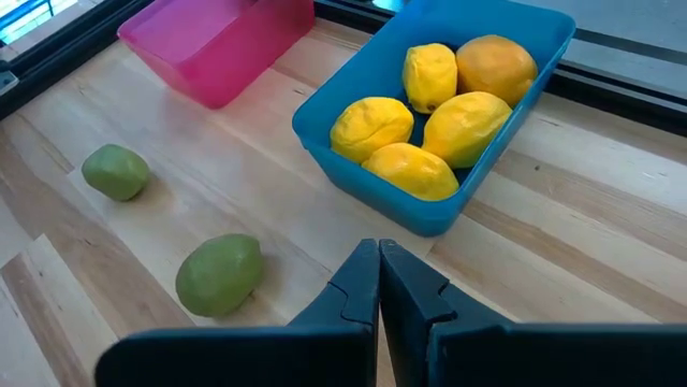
Q: What's the light green roundish fruit at 222,268's width?
A) 8.8 centimetres B) 12.9 centimetres C) 6.0 centimetres D) 18.9 centimetres
A: C) 6.0 centimetres
Q: What's the camera depth reading for the light green roundish fruit at 222,268?
A) 6.0 centimetres B) 22.3 centimetres C) 3.1 centimetres D) 11.5 centimetres
A: B) 22.3 centimetres
Q: Pick the nearer of the yellow lemon at 406,166 and the pink bin at 208,42.
A) the pink bin B) the yellow lemon
A: B) the yellow lemon
Q: depth from camera for the blue basket at 447,22
A) 60.9 centimetres B) 122.8 centimetres C) 30.2 centimetres D) 15.0 centimetres
A: C) 30.2 centimetres
